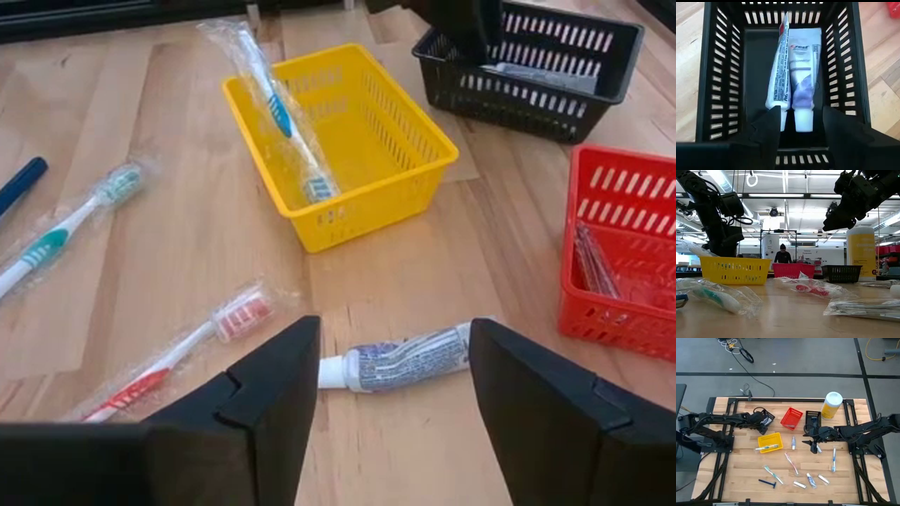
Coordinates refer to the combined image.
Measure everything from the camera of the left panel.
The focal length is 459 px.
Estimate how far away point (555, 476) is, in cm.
7.0
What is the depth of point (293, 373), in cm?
7.7
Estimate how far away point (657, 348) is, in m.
0.241
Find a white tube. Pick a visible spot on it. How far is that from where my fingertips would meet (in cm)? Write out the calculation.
Where the fingertips would meet: at (405, 333), depth ≈ 10.9 cm
White tube: at (400, 359), depth ≈ 23.9 cm
Ahead = object depth − fingertip depth = 23.9 − 10.9 = 13.0 cm
Right of the fingertips ≈ 1.0 cm
Down from the fingertips ≈ 3.6 cm
Straight-line distance = √(ahead² + right² + down²) = √(13.0² + 1.0² + 3.6²) = 13.5 cm
